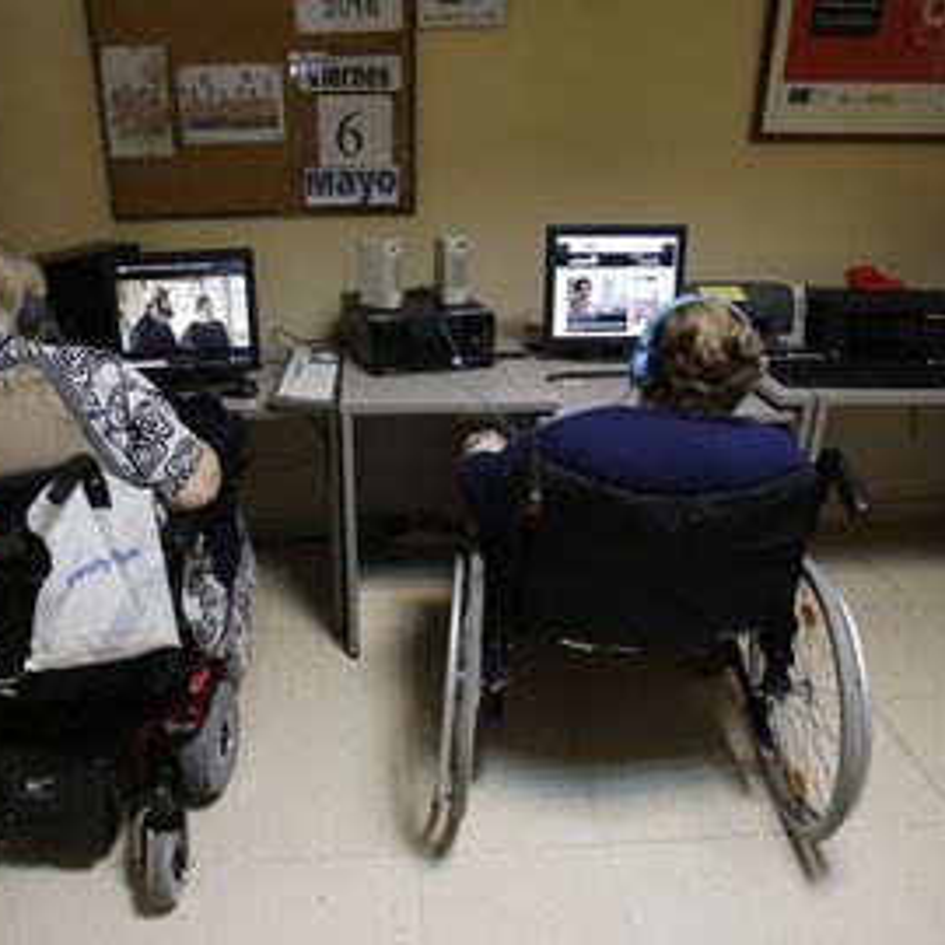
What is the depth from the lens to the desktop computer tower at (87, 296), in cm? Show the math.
Opposite edges: (102, 240), (102, 348)
Physical span across the line of sight ≈ 27.6 cm
Apparent span = 348 - 240 = 108 px
Focal length ≈ 860 px
Depth = focal length × physical span / apparent span = 860 × 27.6 / 108 = 219.8 cm
